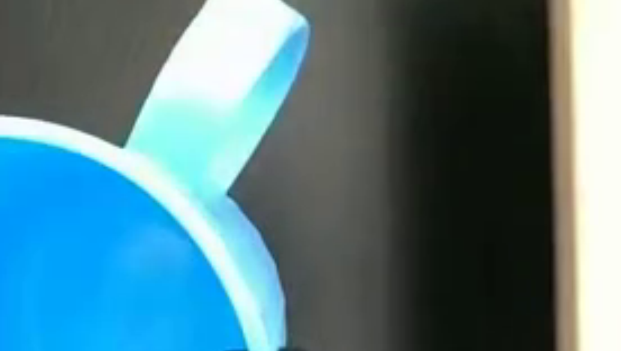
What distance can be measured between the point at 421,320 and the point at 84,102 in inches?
7.01

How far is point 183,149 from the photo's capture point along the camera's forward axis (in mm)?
110

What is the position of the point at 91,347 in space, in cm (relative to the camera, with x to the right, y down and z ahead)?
(-4.8, 3.8, 15.2)

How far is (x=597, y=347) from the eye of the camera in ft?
0.58

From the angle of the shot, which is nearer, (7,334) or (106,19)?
(7,334)

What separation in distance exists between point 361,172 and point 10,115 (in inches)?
6.28

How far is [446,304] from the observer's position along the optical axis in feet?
1.06

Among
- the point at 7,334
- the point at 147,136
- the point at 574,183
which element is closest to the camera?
the point at 147,136

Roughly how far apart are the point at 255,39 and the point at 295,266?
0.22m

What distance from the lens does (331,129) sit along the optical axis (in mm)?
327

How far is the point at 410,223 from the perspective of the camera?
326 mm

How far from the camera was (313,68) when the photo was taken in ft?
1.08

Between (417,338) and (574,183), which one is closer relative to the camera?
(574,183)

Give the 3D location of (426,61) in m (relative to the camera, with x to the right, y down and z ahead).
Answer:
(0.048, -0.048, 0.332)

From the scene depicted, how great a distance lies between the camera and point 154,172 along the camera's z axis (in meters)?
0.10

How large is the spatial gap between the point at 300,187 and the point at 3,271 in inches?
7.56

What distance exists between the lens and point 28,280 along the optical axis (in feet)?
0.48

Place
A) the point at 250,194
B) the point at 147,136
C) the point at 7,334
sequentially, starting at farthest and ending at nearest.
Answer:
the point at 250,194
the point at 7,334
the point at 147,136

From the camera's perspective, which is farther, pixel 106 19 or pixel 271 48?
pixel 106 19

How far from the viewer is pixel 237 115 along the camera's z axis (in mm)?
113

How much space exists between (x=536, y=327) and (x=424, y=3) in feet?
0.48

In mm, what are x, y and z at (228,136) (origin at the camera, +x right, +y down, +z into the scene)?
(-13, -6, 113)
